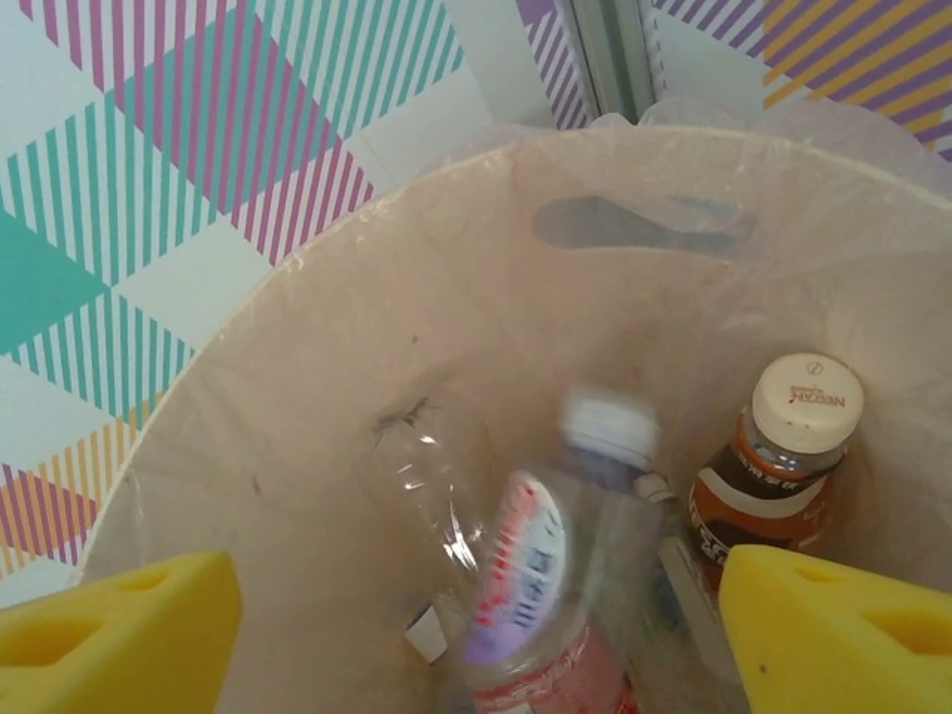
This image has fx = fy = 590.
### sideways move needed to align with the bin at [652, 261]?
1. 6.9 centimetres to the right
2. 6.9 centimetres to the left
1

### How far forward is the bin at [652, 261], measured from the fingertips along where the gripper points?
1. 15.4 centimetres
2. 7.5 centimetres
1

